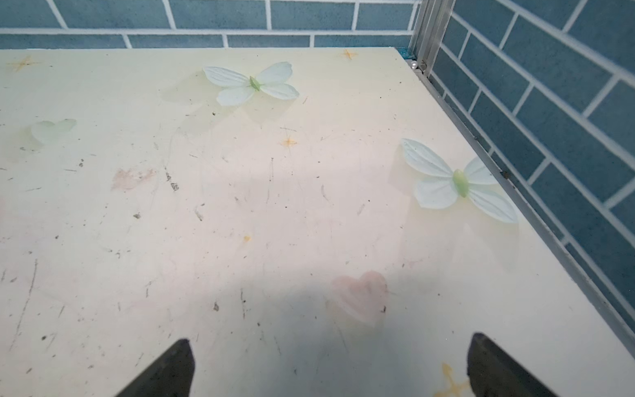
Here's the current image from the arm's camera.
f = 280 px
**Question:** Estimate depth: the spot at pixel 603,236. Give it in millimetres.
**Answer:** 233

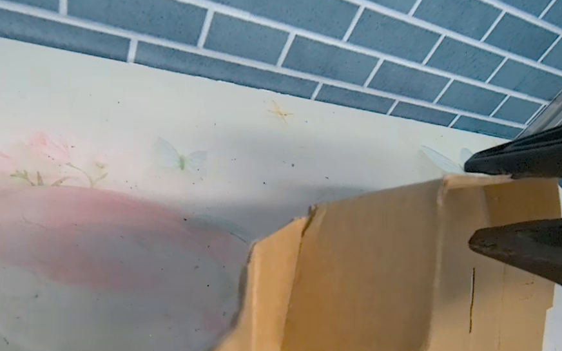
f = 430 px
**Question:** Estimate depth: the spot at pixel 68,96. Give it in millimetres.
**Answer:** 338

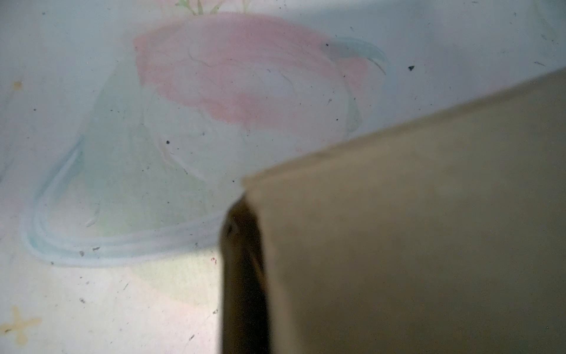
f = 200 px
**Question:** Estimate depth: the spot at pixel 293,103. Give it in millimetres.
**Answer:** 149

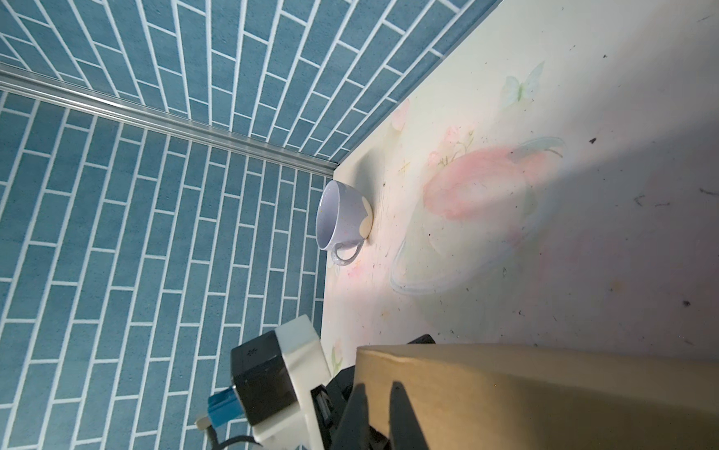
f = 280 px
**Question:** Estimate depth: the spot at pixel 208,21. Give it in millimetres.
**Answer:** 420

